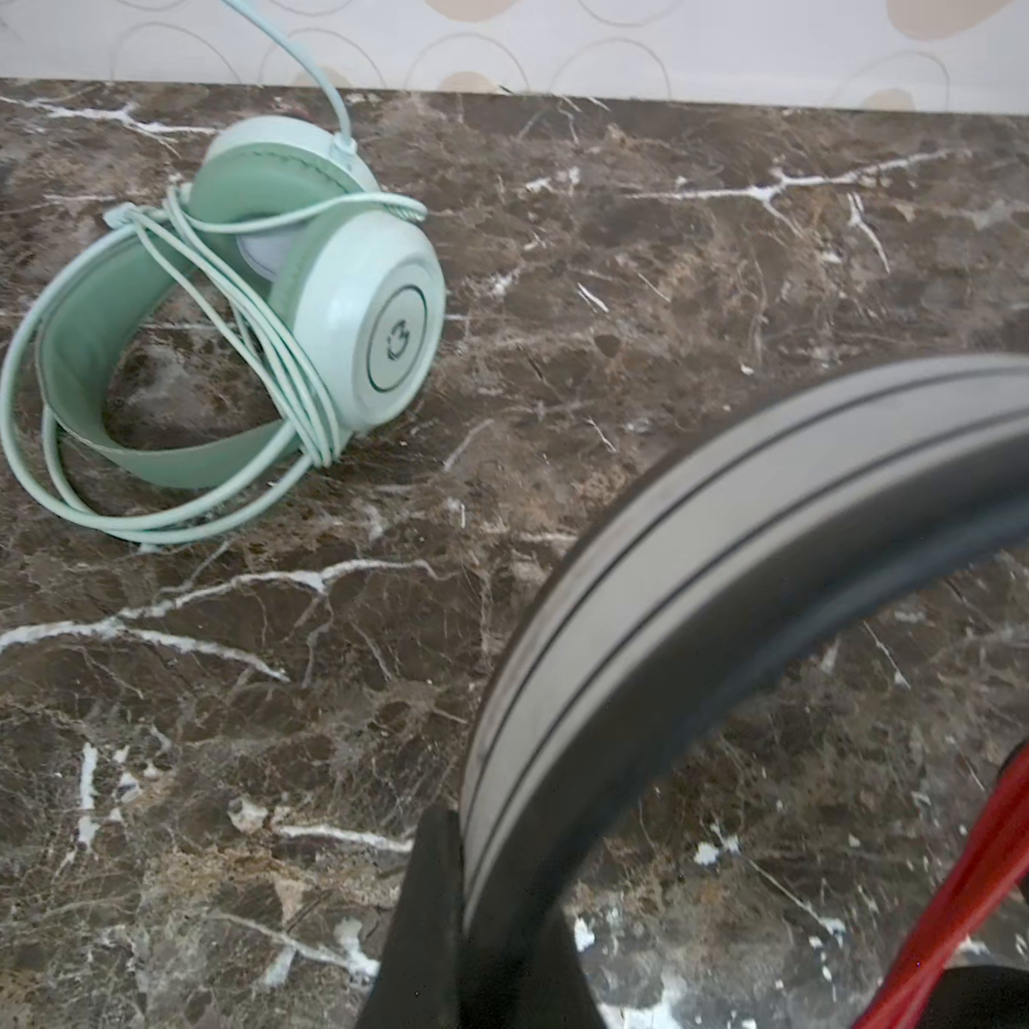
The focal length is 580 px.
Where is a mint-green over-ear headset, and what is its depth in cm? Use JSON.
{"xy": [282, 223], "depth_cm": 27.7}
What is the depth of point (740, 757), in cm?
26.9
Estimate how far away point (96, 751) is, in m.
0.26
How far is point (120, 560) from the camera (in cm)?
29.5
